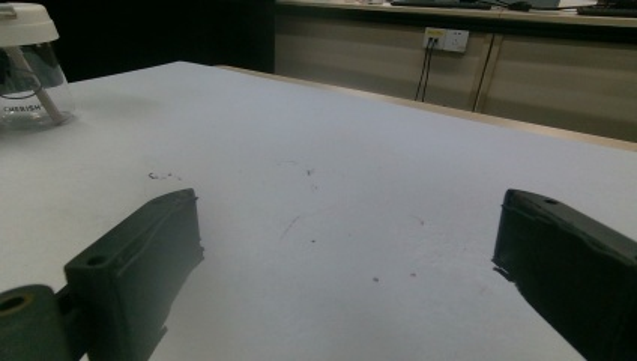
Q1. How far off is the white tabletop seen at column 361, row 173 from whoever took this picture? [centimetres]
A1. 28.1

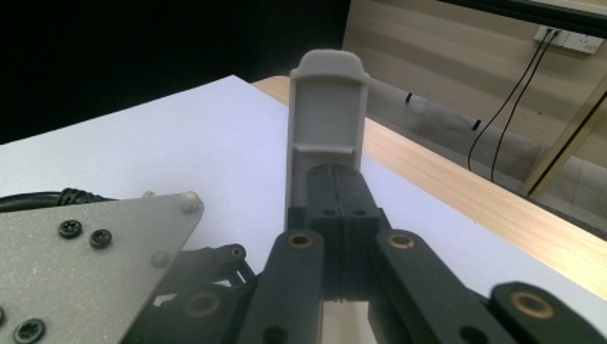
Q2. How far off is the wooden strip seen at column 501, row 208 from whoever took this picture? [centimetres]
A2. 33.7

